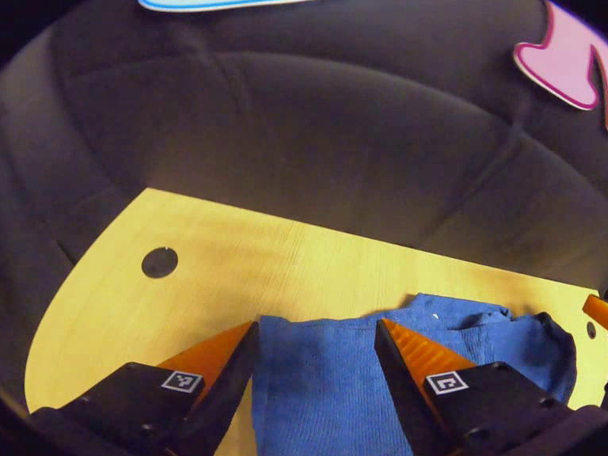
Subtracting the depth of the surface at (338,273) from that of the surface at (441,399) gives -0.276 m.
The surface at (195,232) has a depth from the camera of 0.368 m.
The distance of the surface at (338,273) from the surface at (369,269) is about 0.044 m.
